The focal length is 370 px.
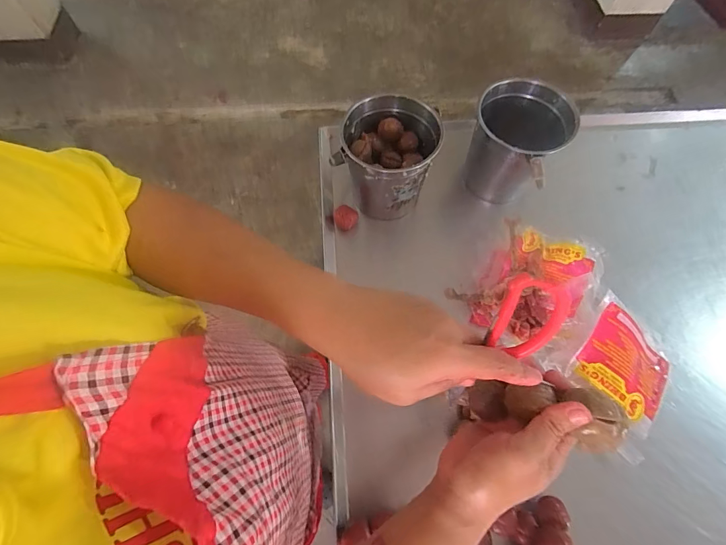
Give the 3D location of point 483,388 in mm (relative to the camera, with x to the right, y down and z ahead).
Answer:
(102, 98, 310)

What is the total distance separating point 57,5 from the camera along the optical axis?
5.723 feet

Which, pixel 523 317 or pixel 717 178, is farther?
pixel 717 178

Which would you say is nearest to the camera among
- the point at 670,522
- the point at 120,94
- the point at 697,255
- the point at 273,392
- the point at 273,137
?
the point at 273,392

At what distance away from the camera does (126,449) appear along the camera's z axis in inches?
7.41

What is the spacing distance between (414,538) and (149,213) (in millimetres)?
306

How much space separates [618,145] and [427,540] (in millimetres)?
685

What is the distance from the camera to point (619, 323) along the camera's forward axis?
1.548 feet

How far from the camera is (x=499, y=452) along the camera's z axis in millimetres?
260

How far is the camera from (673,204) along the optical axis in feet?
1.97

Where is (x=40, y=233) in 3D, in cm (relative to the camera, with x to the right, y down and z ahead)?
(-19.0, -2.3, 21.6)

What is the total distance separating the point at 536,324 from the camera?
1.625 ft

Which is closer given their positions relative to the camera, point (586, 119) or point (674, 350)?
point (674, 350)

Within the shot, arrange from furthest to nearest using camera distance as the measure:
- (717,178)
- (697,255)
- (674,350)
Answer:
1. (717,178)
2. (697,255)
3. (674,350)

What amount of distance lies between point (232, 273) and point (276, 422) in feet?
0.46

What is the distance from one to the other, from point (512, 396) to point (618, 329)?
281mm

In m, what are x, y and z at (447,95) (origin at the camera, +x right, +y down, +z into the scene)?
(0.404, -0.841, 1.746)

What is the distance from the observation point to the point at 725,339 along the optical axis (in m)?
0.51

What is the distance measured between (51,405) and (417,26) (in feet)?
7.45

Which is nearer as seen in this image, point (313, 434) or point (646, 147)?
point (313, 434)

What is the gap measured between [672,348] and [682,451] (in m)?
0.13

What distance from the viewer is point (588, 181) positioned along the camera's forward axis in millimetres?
600

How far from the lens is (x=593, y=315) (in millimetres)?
473
